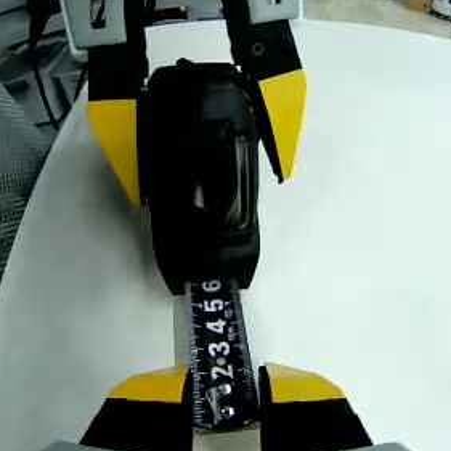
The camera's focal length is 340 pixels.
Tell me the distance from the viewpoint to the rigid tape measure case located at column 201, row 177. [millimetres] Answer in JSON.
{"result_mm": 123}

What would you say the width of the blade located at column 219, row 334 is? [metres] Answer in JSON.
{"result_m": 0.02}

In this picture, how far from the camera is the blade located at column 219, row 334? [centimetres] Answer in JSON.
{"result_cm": 12}

